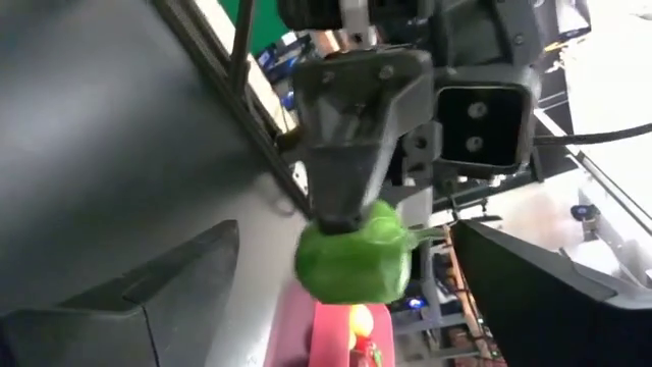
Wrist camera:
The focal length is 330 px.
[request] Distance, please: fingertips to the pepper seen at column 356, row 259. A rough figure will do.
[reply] Approx. 0.02 m.
